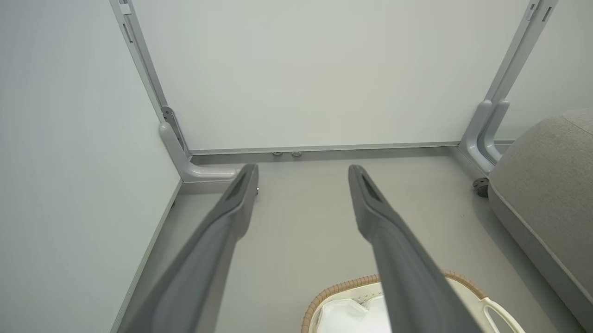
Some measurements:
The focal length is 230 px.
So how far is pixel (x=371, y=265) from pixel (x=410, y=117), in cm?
45.6 cm

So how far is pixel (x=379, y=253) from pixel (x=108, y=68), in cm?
49.3 cm

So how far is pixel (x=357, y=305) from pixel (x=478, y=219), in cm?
48.2 cm

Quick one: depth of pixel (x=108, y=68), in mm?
371 mm

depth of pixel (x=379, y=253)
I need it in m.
0.076 m

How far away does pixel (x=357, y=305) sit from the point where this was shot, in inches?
14.7 in

